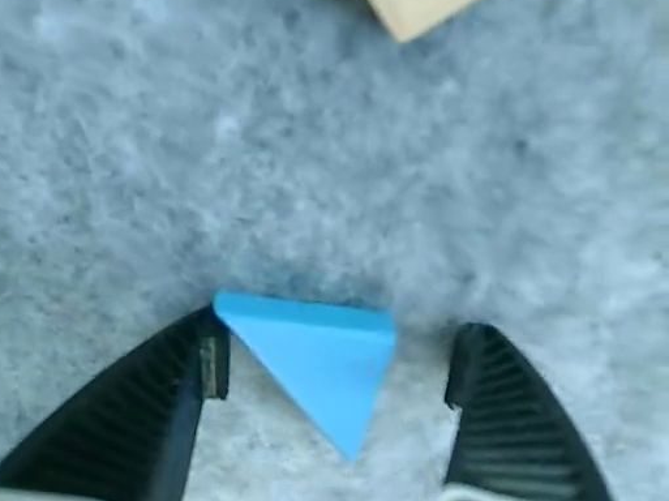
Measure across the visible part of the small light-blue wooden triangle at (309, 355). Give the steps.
Real size ≈ 2.2 cm
Opposite edges: (279, 383), (362, 308)
Apparent size = √((362 - 279)² + (383 - 308)²) = 112 px
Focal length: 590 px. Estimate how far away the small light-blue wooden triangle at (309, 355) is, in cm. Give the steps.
Depth = focal length × real size / apparent size = 590 × 2.2 / 112 = 11.6 cm
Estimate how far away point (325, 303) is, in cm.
11.2
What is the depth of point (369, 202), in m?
0.102
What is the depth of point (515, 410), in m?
0.092
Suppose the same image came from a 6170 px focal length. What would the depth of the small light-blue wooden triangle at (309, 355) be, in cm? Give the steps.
Depth = focal length × real size / apparent size = 6170 × 2.2 / 112 = 121.2 cm
